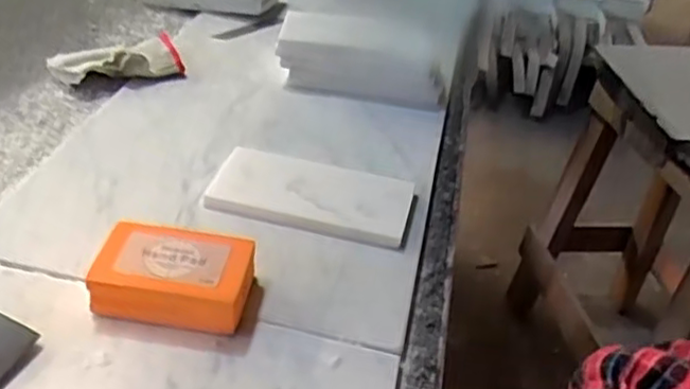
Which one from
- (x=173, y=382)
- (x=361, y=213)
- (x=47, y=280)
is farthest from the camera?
(x=361, y=213)

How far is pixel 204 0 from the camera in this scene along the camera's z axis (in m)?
0.907

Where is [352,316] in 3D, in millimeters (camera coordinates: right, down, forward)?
(4, 77, 448)

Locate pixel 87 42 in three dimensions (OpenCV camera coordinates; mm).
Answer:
(-303, -179, 821)

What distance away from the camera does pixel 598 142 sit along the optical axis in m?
1.263

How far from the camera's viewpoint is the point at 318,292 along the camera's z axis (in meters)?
0.463

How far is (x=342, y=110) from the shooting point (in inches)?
27.06

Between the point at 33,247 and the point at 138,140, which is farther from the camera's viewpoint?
the point at 138,140

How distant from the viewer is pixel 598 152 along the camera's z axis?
1.299m

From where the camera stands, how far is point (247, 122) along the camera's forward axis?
0.658 metres

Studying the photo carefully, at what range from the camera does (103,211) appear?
0.531 m

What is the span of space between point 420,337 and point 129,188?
25.8 centimetres

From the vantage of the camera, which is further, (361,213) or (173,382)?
(361,213)

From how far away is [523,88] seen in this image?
7.511ft

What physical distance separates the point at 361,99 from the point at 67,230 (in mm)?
315

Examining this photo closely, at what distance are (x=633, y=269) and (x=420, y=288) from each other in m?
1.229

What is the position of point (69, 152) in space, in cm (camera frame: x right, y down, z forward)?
(-22.9, -3.5, 58.0)

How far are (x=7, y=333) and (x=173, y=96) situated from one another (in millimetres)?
344

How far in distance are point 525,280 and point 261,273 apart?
1167 mm

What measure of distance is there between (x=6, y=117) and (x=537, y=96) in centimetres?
188.5

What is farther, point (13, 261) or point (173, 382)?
point (13, 261)

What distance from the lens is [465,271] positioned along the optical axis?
1.722 m

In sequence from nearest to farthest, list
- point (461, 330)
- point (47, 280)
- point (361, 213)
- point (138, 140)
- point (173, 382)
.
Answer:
point (173, 382) → point (47, 280) → point (361, 213) → point (138, 140) → point (461, 330)
